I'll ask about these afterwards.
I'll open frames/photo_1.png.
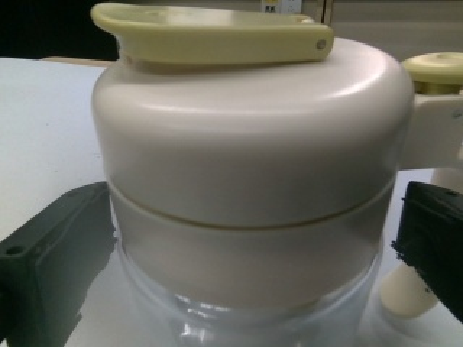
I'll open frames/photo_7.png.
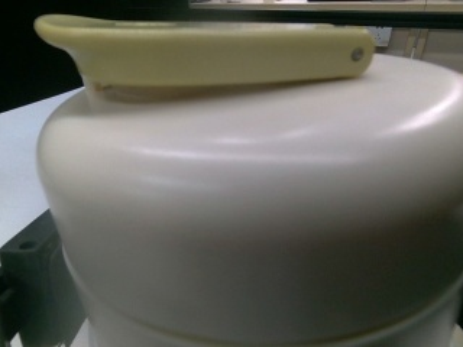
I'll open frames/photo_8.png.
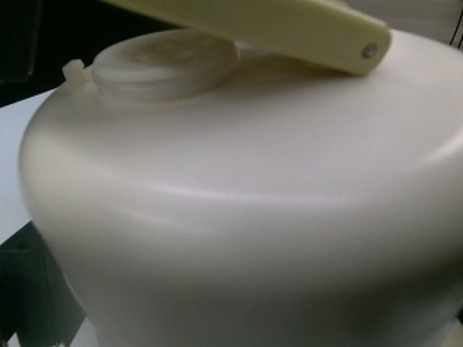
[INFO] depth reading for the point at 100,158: 6.1 centimeters
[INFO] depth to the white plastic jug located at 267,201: 5.2 centimeters
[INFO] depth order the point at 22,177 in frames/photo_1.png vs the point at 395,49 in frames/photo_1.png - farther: the point at 395,49 in frames/photo_1.png
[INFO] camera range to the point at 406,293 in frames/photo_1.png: 12.8 centimeters
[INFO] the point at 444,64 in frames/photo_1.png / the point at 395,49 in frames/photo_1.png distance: 144.7 centimeters
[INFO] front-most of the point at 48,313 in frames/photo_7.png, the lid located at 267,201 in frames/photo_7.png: the lid located at 267,201 in frames/photo_7.png
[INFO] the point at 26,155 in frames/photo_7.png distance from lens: 35.3 centimeters
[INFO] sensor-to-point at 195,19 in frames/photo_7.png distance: 126.0 centimeters
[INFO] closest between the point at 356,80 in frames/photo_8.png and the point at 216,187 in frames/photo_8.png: the point at 216,187 in frames/photo_8.png
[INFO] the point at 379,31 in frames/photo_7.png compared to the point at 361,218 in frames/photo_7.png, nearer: the point at 361,218 in frames/photo_7.png
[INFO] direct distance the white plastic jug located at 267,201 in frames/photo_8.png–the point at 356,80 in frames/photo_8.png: 4.8 centimeters
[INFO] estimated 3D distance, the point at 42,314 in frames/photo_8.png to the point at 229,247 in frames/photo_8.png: 5.9 centimeters
